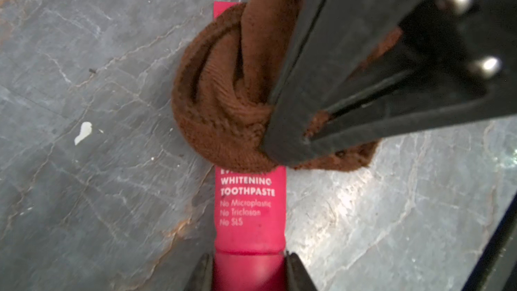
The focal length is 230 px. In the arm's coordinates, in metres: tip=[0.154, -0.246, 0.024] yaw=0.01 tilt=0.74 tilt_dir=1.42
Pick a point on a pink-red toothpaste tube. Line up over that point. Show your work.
Pink-red toothpaste tube: at (249, 209)
Where the gripper would land: (242, 253)
Gap right in the picture ≈ -0.001 m
Gap up in the picture ≈ 0.020 m
Picture right, in the arm's axes = (cos(yaw), sin(yaw)) = (cos(0.01), sin(0.01)) = (1.000, 0.010)
Picture up, in the arm's axes = (-sin(yaw), cos(yaw)) = (-0.010, 1.000)
Move = gap right · picture right + gap up · picture up = -0.001 · (1.000, 0.010) + 0.020 · (-0.010, 1.000) = (-0.001, 0.020) m
Target = tip + move = (0.154, -0.246) + (-0.001, 0.020) = (0.153, -0.226) m
Length of the move = √((-0.001)² + 0.020²) = 0.02002 m
Lined up to begin with (within 0.02 m)? 0.02002 ≥ 0.02, so no
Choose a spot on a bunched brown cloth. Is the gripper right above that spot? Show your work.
Bunched brown cloth: at (223, 94)
Where the gripper would land: (242, 253)
Gap right in the picture ≈ -0.011 m
Gap up in the picture ≈ 0.058 m
Picture right, in the arm's axes = (cos(yaw), sin(yaw)) = (cos(0.01), sin(0.01)) = (1.000, 0.010)
Picture up, in the arm's axes = (-sin(yaw), cos(yaw)) = (-0.010, 1.000)
Move = gap right · picture right + gap up · picture up = -0.011 · (1.000, 0.010) + 0.058 · (-0.010, 1.000) = (-0.012, 0.058) m
Target = tip + move = (0.154, -0.246) + (-0.012, 0.058) = (0.142, -0.188) m
Length of the move = √((-0.012)² + 0.058²) = 0.059 m
Lined up (within 0.02 m)? 0.059 ≥ 0.02, so no
